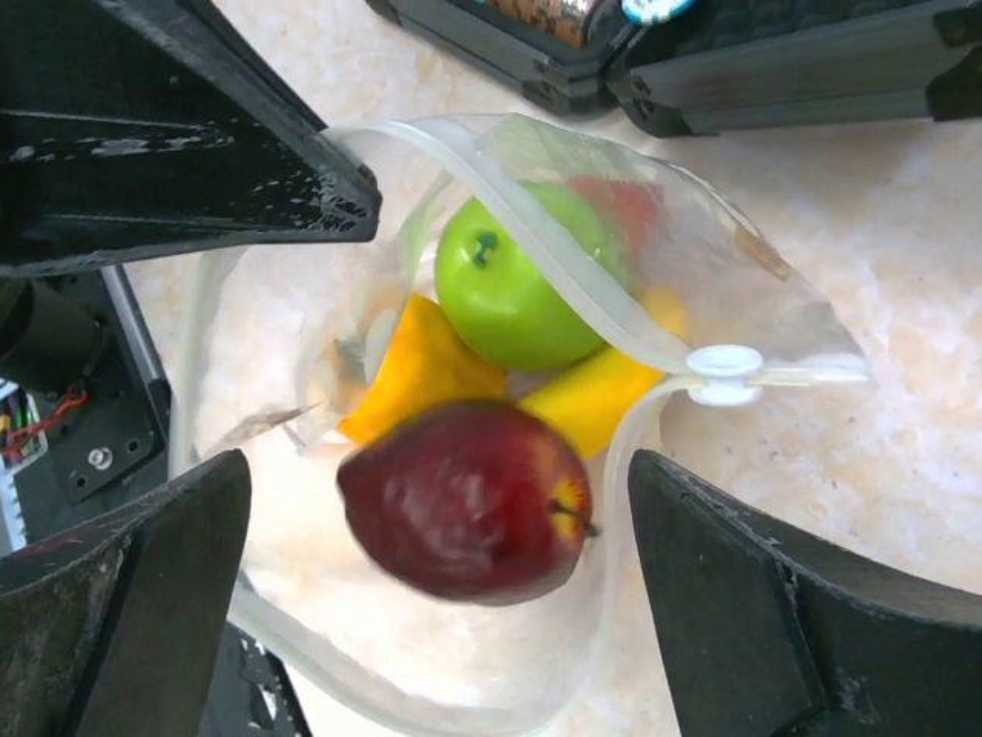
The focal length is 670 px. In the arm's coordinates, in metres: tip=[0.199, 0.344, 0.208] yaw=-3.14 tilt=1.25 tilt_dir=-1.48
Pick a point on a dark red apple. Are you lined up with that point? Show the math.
Dark red apple: pixel (464, 490)
Going straight down, the gripper lands at: (493, 507)
Gap right in the image ~ -0.009 m
Gap up in the image ~ 0.005 m
Image right, in the arm's axes = (cos(yaw), sin(yaw)) = (cos(-3.14), sin(-3.14)) = (-1.000, -0.002)
Image up, in the arm's axes = (-sin(yaw), cos(yaw)) = (0.002, -1.000)
Move = gap right * image right + gap up * image up = -0.009 * (-1.000, -0.002) + 0.005 * (0.002, -1.000) = (0.009, -0.005) m
New position = tip + move = (0.199, 0.344) + (0.009, -0.005) = (0.208, 0.339) m
Length of the move = sqrt(0.009**2 + (-0.005)**2) = 0.010 m
Lined up (within 0.02 m)? 0.010 < 0.02, so yes
